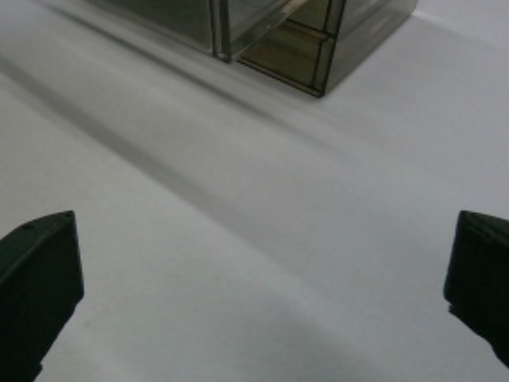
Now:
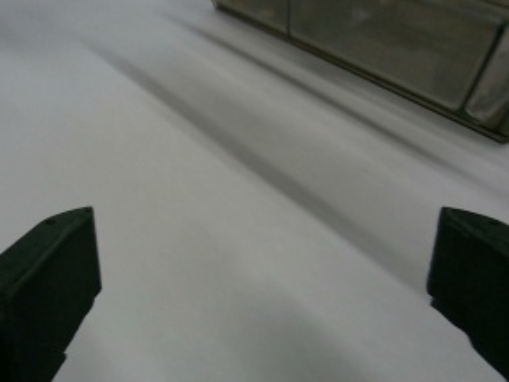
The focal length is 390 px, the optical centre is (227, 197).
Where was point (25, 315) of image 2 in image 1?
on the gripper
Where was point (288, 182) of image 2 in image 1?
[122, 144]
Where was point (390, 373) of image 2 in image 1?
[188, 296]
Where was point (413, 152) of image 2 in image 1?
[241, 110]
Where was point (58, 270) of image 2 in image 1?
on the gripper
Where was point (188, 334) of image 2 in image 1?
hidden
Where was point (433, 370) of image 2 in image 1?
[226, 289]
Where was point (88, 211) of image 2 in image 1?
on the gripper
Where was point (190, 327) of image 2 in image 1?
hidden
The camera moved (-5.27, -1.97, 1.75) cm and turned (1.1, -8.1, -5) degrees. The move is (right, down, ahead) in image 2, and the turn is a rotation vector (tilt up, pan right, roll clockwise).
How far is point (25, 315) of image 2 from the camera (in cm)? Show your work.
In image 1: it moves with the camera, so can't triangulate
Depth by eye ≈ 6.3 cm
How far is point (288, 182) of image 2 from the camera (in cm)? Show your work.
In image 1: (122, 144)
Lens distortion: small
Corrected for the turn = (122, 144) rotated by (-1.1, 8.1, 5) degrees = (184, 147)
Parallax in x = 184 − 288 = -104 px
Pixels from centre = 184 − 227 = -43 px
Depth = (focal length × move right − pixels from centre × move ahead) / parallax = (390 × (-5.27) − (-43) × 1.75) / (-104) = (-2055.3 − (-75.25)) / (-104) = -1980.05 / (-104) = 19.0 cm
